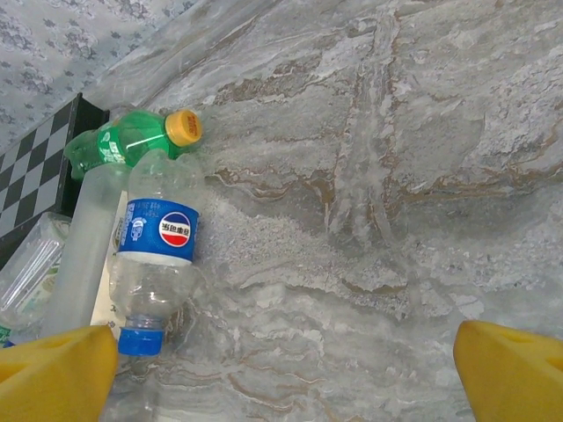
- Depth estimate for the spot at pixel (3, 133), please. Roughly is fine.
- Estimated at 66 centimeters.
- Depth estimate for the spot at pixel (93, 74), please. Roughly is fine.
- Estimated at 57 centimeters.
- Depth estimate for the spot at pixel (368, 67), please. Roughly is fine.
- Estimated at 27 centimeters.
- Depth estimate for the spot at pixel (268, 306), please. Roughly is fine.
- Estimated at 24 centimeters.
- Depth estimate for the spot at pixel (382, 39), please. Roughly is fine.
- Estimated at 27 centimeters.
